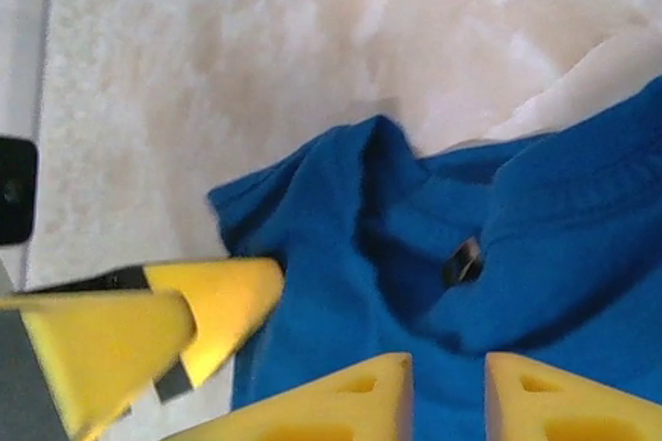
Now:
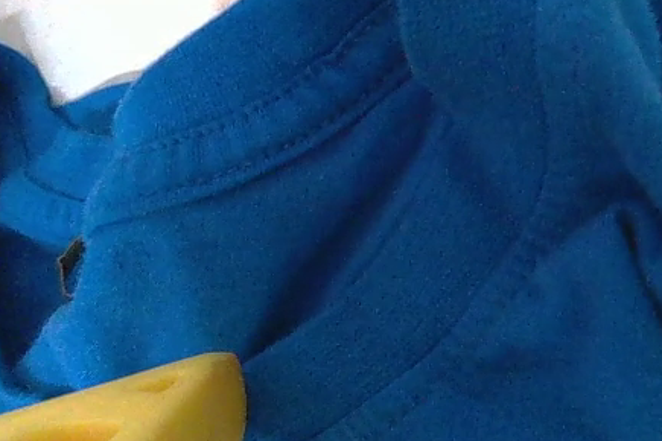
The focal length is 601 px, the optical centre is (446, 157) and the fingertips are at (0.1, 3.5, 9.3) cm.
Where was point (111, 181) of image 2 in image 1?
[508, 212]
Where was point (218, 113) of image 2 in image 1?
[579, 176]
